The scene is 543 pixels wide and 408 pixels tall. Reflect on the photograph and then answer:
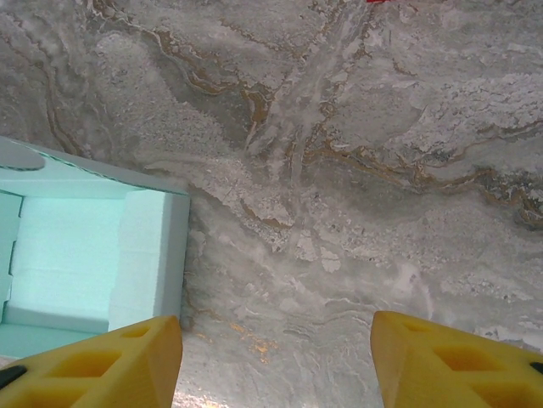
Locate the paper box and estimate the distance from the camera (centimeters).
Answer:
(86,264), 24.3 centimeters

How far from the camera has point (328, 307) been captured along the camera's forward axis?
206mm

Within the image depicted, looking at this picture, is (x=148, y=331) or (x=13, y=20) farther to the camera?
(x=13, y=20)

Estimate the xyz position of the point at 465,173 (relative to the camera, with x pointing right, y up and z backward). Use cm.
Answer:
(11.9, 1.9, -20.3)

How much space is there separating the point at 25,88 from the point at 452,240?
35.7 cm

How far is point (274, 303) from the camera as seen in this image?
21.4cm

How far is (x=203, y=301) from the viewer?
0.223 m

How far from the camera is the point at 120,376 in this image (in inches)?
2.41

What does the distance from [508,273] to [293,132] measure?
0.156 metres

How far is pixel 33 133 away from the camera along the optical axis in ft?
0.908

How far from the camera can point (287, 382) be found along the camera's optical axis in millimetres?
204

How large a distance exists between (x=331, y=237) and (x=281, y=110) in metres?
0.096

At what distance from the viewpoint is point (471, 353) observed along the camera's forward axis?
2.77 inches

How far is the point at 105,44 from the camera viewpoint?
277 millimetres

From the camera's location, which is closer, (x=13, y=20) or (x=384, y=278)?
(x=384, y=278)

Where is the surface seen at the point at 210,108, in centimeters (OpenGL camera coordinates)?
(-4.6, 7.1, -24.6)

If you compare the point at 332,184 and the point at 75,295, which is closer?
the point at 332,184

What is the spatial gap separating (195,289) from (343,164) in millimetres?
130
